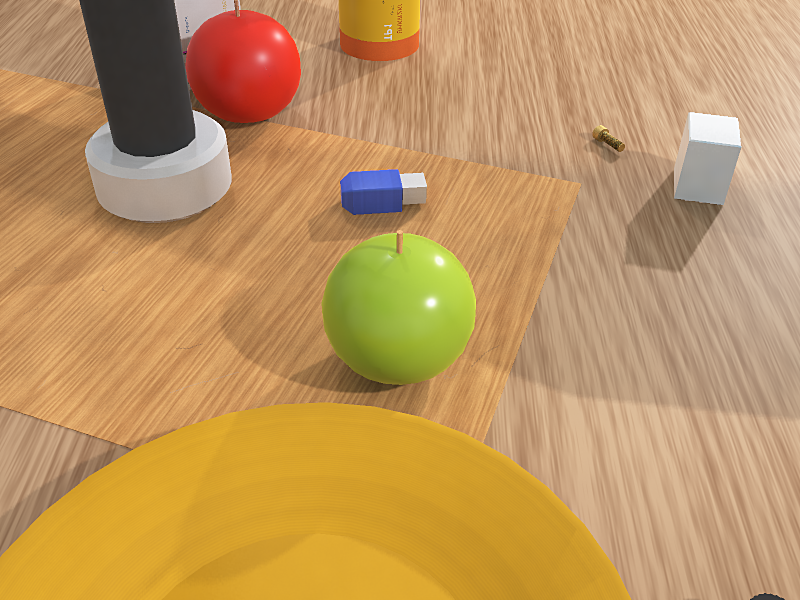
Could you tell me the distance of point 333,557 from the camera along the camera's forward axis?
30.4 cm

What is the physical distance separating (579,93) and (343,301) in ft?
1.076

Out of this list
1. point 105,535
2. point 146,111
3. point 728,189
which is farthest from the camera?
point 728,189

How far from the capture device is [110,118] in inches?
17.72

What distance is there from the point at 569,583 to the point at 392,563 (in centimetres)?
6.3

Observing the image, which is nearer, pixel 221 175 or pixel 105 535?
pixel 105 535

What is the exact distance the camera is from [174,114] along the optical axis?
17.64 inches

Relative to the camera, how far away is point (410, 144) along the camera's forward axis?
53.8cm

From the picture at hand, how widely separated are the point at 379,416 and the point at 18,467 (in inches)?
5.83

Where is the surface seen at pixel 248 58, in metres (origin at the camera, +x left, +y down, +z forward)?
(0.092, -0.146, 0.509)

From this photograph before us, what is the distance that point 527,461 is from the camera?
344 millimetres

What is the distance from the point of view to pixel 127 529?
300 millimetres

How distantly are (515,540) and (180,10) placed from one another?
1.386 feet

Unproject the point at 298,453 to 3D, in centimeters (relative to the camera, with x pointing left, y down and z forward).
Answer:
(3.9, 5.9, 32.4)

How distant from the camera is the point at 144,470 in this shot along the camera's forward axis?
1.019 feet

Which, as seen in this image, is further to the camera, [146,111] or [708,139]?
[708,139]

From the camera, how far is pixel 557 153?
531 millimetres
